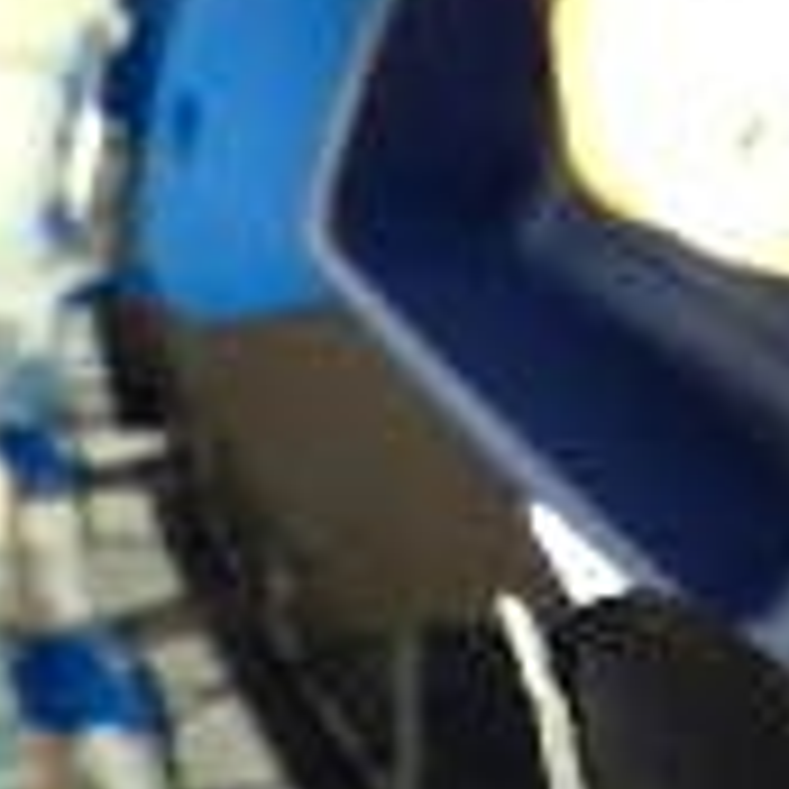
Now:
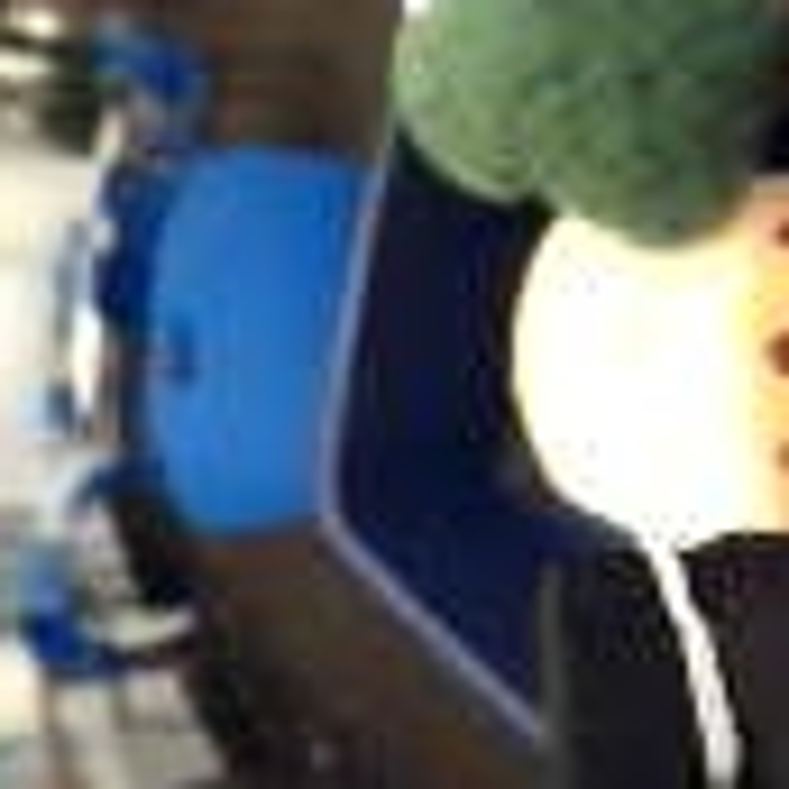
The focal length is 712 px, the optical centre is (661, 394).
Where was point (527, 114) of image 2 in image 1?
moved
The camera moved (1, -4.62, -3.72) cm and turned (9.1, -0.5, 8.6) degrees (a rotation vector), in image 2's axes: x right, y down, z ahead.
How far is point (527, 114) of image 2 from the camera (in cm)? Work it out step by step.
In image 1: it moved, so can't triangulate
Depth ≈ 18.3 cm
